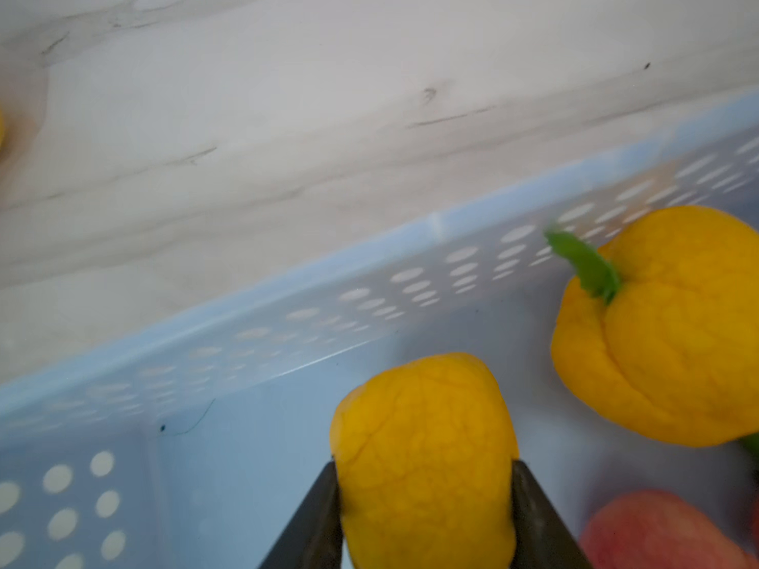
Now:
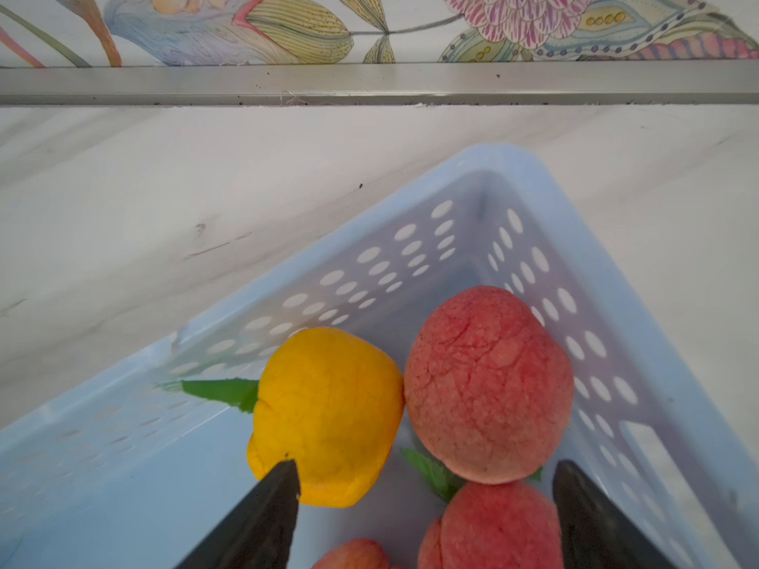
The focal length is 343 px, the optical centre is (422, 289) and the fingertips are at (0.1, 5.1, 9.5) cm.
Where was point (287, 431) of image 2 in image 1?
[733, 321]
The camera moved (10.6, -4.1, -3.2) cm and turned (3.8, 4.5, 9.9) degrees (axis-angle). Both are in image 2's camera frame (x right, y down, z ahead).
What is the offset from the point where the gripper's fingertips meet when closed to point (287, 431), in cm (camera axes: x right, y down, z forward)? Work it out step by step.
Same point in image 1: (733, 321)
Lens distortion: small
Corrected for the turn = (733, 321) rotated by (-3.8, -4.5, -9.9) degrees = (691, 293)
Parallax in x = 691 − 287 = 404 px
Pixels from centre = 691 − 422 = 269 px
Depth = (focal length × move right − pixels from centre × move ahead) ÷ parallax = (343 × 10.6 − 269 × (-3.2)) ÷ 404 = (3635.8 − (-860.8)) ÷ 404 = 4496.6 ÷ 404 = 11.1 cm
Right of the camera ≈ -4.4 cm
Down from the camera ≈ 4.3 cm
From the fingertips = (right, down, depth) − fingertips = (-4.4, 4.3, 11.1) − (0.1, 5.1, 9.5) = (-4.5, -0.8, 1.6) cm
Would the fingertips close on that exact spot? no
